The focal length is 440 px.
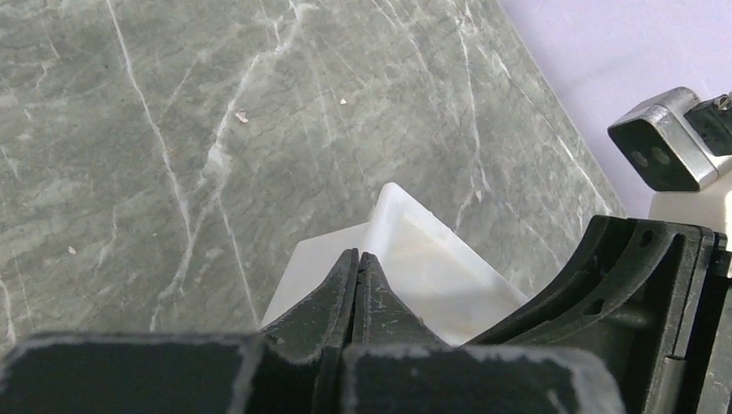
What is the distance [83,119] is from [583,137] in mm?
494

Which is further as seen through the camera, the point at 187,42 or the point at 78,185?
the point at 187,42

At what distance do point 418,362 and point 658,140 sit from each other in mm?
198

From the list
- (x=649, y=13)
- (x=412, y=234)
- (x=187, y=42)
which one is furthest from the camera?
(x=649, y=13)

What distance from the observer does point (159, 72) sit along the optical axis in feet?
0.82

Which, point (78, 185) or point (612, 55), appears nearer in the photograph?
point (78, 185)

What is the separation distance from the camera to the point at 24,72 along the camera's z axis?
215mm

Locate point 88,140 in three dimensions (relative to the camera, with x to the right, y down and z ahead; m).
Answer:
(-0.137, -0.033, 0.219)

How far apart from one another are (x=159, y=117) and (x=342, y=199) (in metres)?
0.12

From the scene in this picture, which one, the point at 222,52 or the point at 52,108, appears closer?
the point at 52,108

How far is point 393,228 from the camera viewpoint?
198 mm

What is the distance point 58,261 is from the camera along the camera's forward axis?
19.8cm

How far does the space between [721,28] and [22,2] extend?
1.753 ft

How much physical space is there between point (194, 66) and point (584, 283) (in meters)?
0.24

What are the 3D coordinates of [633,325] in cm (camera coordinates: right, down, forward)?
(10.2, 4.5, 16.2)

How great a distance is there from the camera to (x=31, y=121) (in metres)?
0.21

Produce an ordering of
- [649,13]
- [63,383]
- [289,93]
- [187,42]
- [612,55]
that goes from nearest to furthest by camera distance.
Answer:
[63,383] < [187,42] < [289,93] < [649,13] < [612,55]

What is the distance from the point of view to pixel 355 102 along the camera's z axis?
318 mm

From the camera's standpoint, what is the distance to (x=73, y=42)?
23.0cm

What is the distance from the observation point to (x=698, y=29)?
40.4 cm

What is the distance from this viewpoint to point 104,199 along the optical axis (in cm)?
21.5

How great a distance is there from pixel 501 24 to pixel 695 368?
397mm

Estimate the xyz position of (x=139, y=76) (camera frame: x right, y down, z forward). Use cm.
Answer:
(-12.4, -7.1, 24.2)
